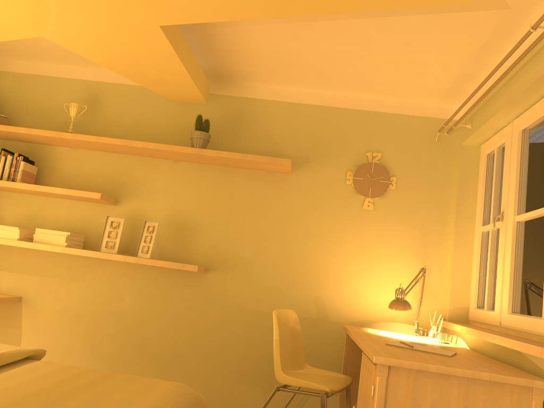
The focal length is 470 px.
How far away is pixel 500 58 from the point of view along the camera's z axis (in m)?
2.75

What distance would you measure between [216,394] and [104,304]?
1.04 m

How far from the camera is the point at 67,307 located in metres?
3.45

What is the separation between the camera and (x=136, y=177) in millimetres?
3581

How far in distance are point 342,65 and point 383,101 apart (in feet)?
2.00

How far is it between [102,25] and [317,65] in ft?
4.52

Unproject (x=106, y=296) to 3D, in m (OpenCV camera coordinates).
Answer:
(-1.21, 0.68, 3.45)

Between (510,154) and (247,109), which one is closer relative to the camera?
(510,154)

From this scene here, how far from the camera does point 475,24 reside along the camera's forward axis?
2.46m

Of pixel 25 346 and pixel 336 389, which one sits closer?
pixel 336 389

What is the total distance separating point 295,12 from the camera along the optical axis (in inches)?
84.0

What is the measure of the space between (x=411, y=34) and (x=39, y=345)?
3.26 meters

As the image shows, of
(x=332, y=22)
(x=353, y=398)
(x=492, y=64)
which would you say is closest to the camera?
(x=332, y=22)

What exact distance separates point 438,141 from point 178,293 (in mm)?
2208

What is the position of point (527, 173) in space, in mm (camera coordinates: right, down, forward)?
(1433, -171, 2644)

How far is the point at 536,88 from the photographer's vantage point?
7.95 ft

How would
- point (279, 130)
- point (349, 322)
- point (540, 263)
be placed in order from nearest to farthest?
point (540, 263), point (349, 322), point (279, 130)

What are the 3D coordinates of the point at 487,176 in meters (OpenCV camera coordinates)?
(1.48, -0.19, 3.24)

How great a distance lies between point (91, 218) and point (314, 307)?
1.79 m

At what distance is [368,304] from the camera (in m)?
3.32

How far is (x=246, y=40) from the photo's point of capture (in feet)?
9.71

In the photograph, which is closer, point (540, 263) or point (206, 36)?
point (540, 263)

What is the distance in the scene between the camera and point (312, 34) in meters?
2.77
